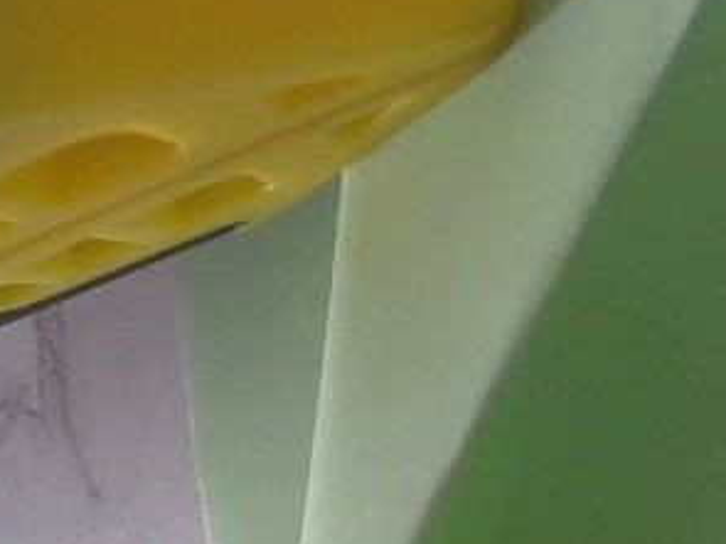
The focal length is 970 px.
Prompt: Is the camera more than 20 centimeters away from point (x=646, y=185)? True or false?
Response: false

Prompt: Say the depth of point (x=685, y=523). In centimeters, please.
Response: 7.6 centimeters

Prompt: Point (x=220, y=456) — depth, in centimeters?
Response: 12.0 centimeters

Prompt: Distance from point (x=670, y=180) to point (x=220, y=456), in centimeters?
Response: 6.7 centimeters

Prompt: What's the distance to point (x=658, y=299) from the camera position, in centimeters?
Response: 7.7 centimeters

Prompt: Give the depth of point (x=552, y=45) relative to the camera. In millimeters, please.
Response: 80 millimeters

